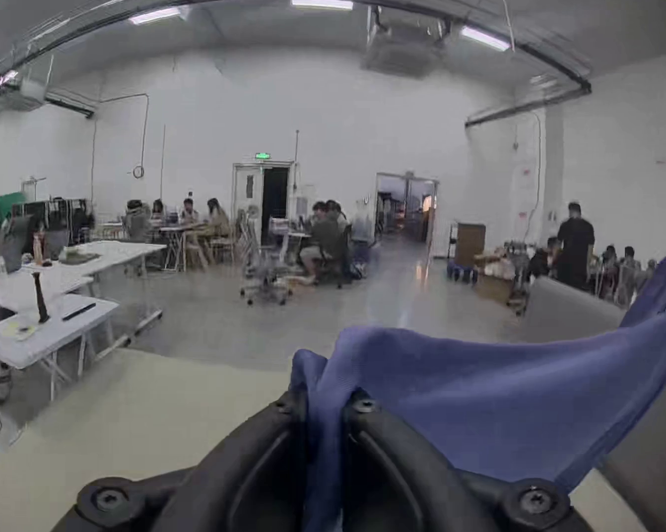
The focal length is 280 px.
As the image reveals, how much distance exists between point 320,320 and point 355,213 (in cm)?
429.8

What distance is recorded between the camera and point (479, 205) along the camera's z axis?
7.117m

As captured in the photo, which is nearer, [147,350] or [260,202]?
[147,350]

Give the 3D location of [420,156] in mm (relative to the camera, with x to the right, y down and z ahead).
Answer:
(2261, -2787, 6694)

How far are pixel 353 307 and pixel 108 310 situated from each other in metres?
2.907

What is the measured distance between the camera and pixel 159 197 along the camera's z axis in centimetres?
619.7

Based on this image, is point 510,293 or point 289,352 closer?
point 289,352

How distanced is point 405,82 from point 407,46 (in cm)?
407.6

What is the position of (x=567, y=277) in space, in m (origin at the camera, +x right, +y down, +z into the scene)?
(2.953, 0.145, 2.772)

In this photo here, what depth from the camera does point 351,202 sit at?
6.828m

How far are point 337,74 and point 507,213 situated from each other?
606.9 centimetres

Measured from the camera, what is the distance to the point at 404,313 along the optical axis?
356.0 cm

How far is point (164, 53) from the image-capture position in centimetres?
523.7

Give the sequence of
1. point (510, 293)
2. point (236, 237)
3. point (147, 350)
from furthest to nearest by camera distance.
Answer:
point (236, 237) → point (510, 293) → point (147, 350)

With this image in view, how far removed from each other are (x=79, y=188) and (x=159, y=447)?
890.6 cm

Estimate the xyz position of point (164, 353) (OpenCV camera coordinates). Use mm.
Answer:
(-1383, 729, 1983)

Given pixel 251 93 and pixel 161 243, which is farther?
pixel 251 93

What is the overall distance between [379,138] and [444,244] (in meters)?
3.272

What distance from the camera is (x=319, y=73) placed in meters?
5.945

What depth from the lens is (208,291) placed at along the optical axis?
11.708 feet

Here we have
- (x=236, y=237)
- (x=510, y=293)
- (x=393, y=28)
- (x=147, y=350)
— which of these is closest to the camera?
(x=147, y=350)

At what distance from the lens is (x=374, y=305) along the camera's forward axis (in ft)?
12.221

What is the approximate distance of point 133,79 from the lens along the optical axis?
5294 millimetres
